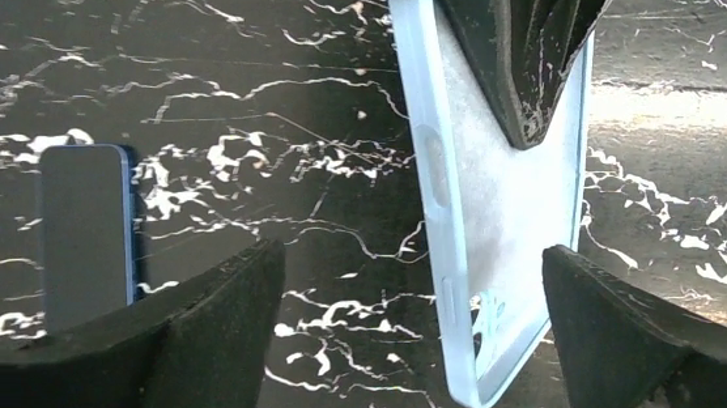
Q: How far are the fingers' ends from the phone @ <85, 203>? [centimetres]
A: 30.9 cm
